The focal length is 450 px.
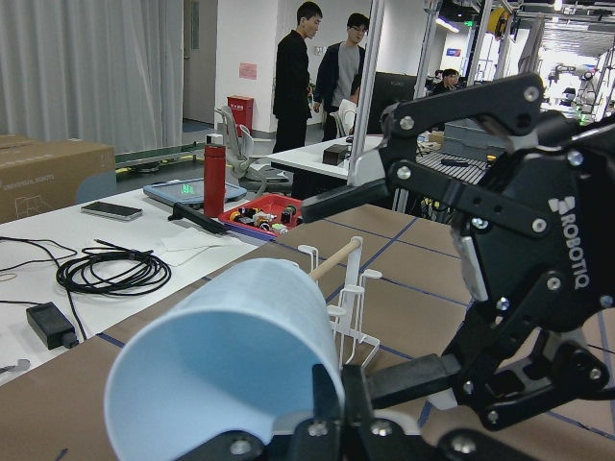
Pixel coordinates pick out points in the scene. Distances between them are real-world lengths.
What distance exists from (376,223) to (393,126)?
3.697 ft

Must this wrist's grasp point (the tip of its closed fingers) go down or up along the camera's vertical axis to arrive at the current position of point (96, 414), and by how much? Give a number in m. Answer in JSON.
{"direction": "down", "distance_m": 0.162}

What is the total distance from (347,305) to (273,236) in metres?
0.599

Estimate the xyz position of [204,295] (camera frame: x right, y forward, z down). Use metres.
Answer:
(-0.039, 0.163, 0.023)

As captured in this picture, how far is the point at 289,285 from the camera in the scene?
0.598 feet

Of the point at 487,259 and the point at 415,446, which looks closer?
the point at 415,446

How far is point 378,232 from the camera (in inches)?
47.93

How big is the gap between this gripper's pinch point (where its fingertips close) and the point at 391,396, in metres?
0.046

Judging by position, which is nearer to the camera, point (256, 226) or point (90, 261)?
point (90, 261)

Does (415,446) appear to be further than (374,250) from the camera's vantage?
No

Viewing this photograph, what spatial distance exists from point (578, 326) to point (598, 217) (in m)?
0.049

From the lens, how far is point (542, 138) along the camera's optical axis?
180 millimetres

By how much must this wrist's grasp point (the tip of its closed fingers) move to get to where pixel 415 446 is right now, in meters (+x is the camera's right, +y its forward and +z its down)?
(0.014, -0.050, -0.004)

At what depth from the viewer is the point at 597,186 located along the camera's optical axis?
6.81 inches

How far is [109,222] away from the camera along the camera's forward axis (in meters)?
1.260

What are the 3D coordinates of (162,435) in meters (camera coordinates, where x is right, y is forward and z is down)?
(-0.055, 0.166, 0.076)

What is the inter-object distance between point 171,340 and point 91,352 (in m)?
0.544

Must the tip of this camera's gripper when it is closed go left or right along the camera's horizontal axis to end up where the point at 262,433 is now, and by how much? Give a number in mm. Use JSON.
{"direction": "left", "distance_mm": 32}

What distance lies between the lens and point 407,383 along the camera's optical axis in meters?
0.200

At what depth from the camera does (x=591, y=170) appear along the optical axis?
6.82 inches

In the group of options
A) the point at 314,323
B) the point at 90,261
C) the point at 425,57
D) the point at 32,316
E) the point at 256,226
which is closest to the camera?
the point at 314,323

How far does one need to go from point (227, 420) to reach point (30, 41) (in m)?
3.841

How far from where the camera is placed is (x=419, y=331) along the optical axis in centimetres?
78.6

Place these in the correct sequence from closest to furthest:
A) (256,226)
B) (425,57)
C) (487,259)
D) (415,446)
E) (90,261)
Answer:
1. (415,446)
2. (487,259)
3. (90,261)
4. (256,226)
5. (425,57)

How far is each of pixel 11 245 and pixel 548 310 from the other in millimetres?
1205

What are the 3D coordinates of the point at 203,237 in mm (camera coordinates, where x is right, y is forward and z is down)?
(-294, 1230, 15)

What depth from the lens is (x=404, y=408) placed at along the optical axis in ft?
1.982
